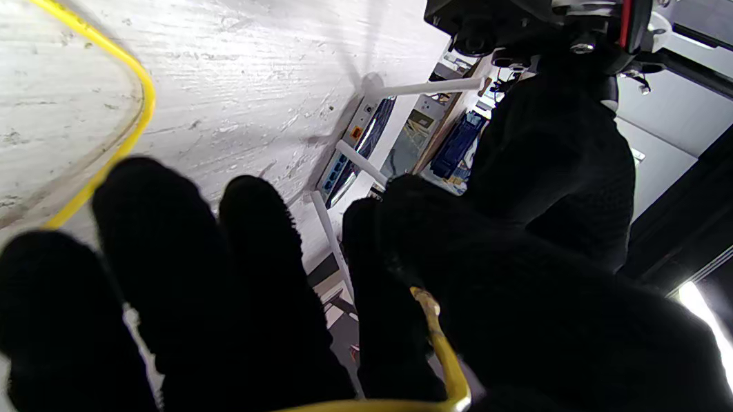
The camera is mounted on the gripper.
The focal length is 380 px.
Could you estimate how far the surface at column 366, row 11 is from the camera? Tell me briefly. Somewhere near 0.367 m.
In this picture, how far from the camera is the surface at column 711, row 254? Tell me briefly. Looks like 3.869 m.
State how much farther from the camera the surface at column 680, row 130 is than the surface at column 91, row 99. Answer in a sentence. That's about 4.003 m.
Tell me how far into the scene the surface at column 289, row 1 sits, measured from the camera. Answer in a sentence. I'd estimate 0.254 m.
distance the surface at column 346, row 169 and the surface at column 289, row 1
Tell me briefly. Approximately 0.299 m.
What depth would a depth sensor at the camera report for the surface at column 378, row 132? Tell me briefly. Estimated at 0.587 m.
I want to know how far the surface at column 346, row 169 is from the camera. Answer in a sentence. Its depth is about 0.540 m.
